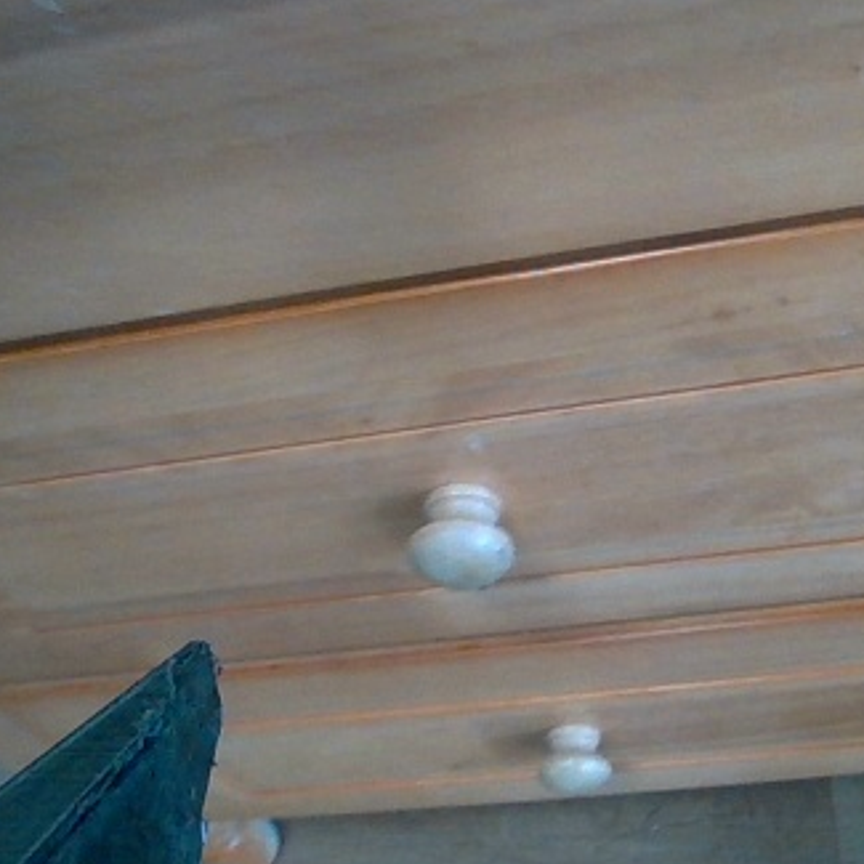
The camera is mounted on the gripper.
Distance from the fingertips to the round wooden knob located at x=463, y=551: 14 centimeters.
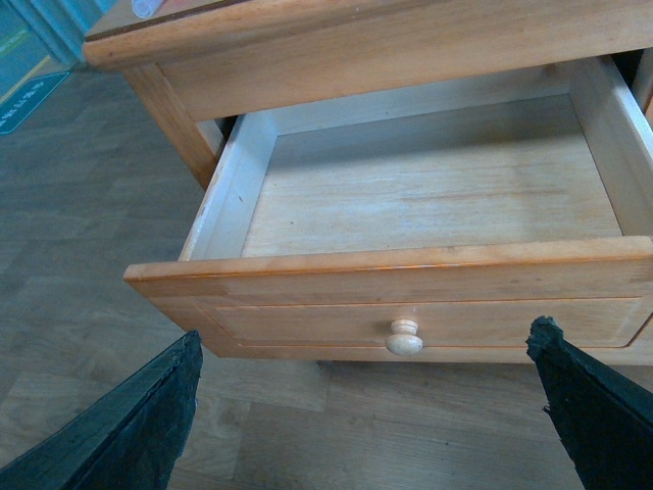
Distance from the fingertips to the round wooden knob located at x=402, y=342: 17 centimeters.
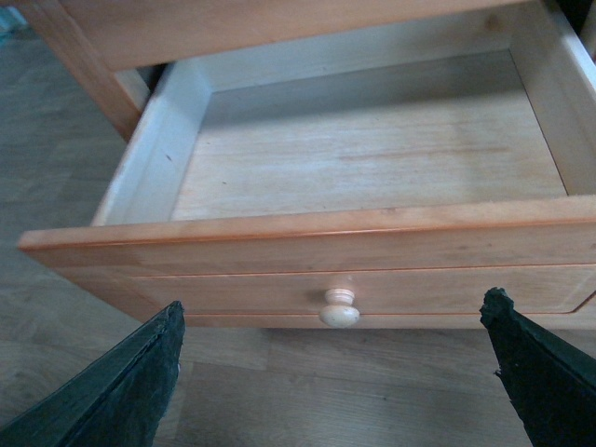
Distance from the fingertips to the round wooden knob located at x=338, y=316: 12 centimeters.
